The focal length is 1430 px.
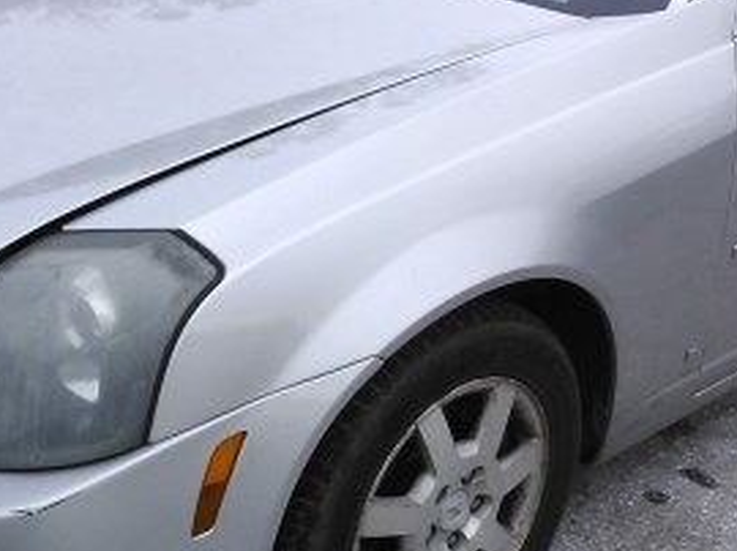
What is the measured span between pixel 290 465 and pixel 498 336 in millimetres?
438

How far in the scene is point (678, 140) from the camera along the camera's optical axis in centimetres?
251

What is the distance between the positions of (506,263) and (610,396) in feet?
1.72

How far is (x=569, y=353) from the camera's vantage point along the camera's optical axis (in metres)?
2.59

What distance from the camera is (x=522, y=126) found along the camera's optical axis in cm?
231

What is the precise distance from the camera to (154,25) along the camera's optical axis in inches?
100

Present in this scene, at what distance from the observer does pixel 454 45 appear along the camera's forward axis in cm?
244

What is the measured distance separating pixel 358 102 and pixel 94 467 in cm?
73

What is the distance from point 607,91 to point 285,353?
813 millimetres

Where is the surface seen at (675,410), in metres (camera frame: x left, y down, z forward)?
(-0.62, 0.27, 2.83)

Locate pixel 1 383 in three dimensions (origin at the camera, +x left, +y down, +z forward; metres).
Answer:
(0.48, 0.14, 1.92)

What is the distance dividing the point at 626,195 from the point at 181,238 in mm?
845

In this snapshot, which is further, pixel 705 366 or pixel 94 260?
pixel 705 366

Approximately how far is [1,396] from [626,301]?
1123 millimetres

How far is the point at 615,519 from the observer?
295 centimetres

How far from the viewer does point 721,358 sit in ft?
9.39

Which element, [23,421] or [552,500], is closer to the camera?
[23,421]

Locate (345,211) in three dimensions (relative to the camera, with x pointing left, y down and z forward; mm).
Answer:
(32, -92, 2051)

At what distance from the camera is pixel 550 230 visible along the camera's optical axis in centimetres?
230

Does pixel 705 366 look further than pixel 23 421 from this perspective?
Yes

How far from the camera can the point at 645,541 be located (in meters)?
2.87
